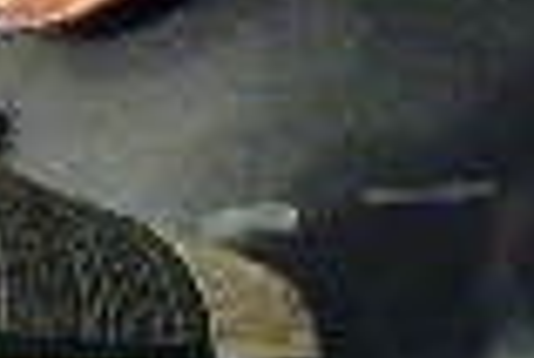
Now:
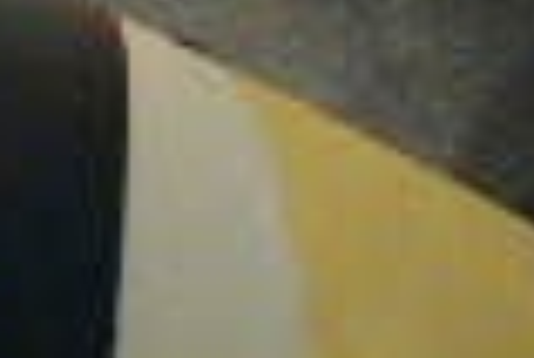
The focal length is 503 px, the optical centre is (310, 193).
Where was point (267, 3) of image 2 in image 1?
[61, 91]
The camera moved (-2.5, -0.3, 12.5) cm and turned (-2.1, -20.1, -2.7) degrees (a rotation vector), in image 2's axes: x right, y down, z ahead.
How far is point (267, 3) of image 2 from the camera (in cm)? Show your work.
In image 1: (61, 91)
Lens distortion: too large to triangulate
Depth: about 18.9 cm
